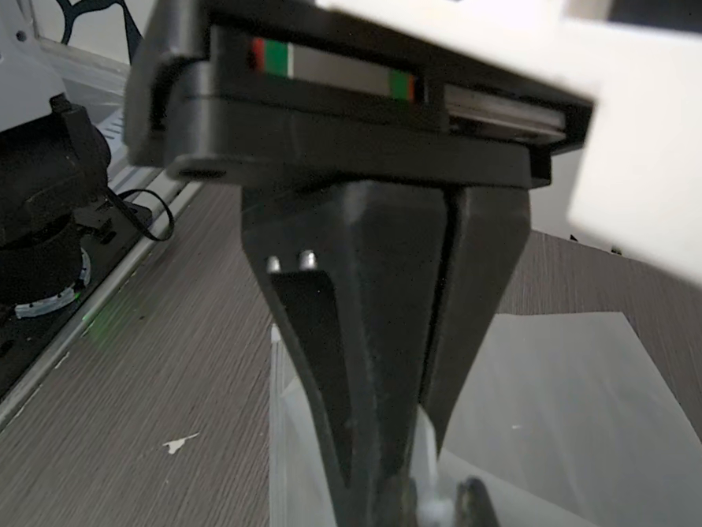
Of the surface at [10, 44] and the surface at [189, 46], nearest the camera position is the surface at [189, 46].
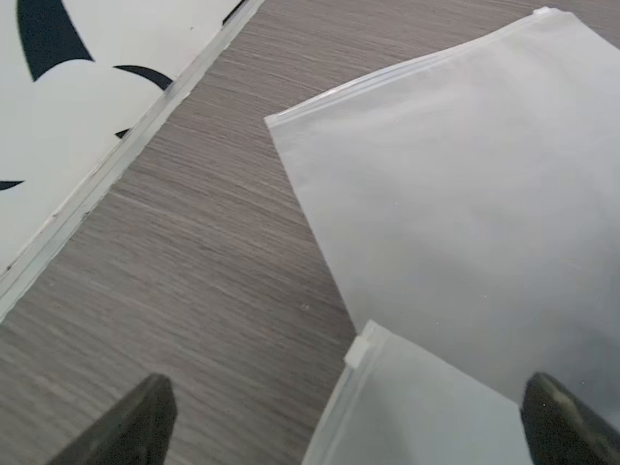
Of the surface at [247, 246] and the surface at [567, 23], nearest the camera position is the surface at [247, 246].
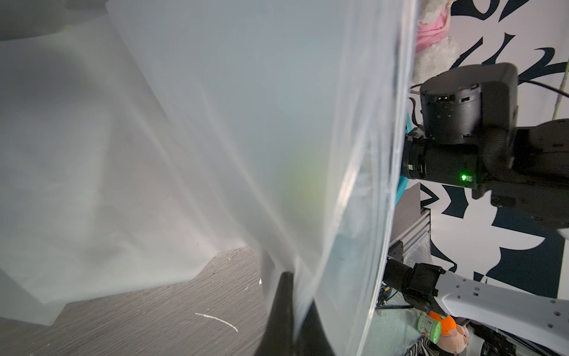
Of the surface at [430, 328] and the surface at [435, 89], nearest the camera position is the surface at [435, 89].
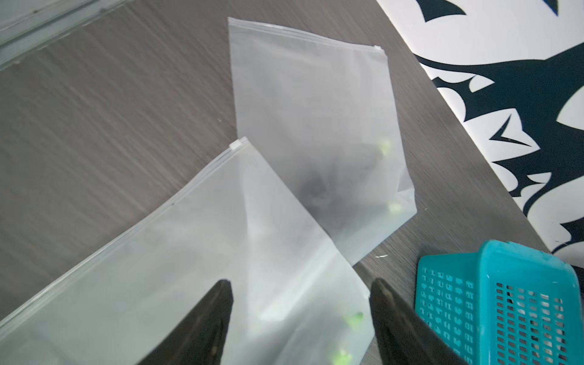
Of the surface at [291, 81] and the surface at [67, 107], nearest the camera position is the surface at [67, 107].
